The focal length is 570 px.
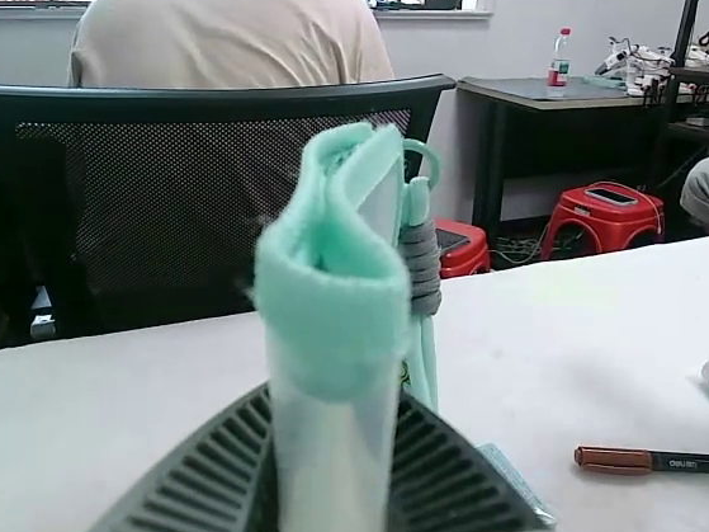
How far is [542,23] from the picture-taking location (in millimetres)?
2283

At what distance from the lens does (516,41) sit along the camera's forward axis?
228.3cm

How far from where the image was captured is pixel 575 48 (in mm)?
2340

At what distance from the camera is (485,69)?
229.2 cm

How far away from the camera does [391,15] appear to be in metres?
2.135
